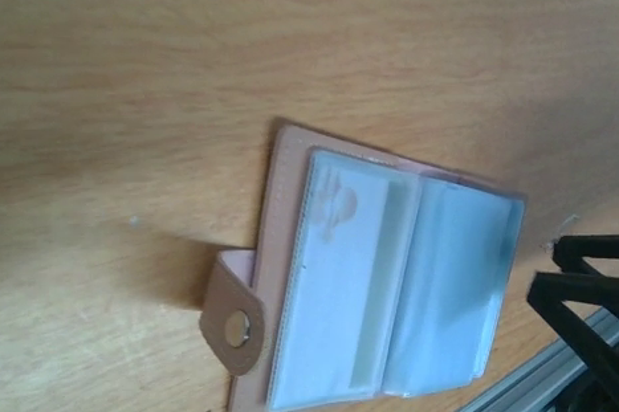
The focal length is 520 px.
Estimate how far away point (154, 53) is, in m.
0.137
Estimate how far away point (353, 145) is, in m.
0.192
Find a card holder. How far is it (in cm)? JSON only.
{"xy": [366, 294], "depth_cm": 20.4}
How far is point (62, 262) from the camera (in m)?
0.134
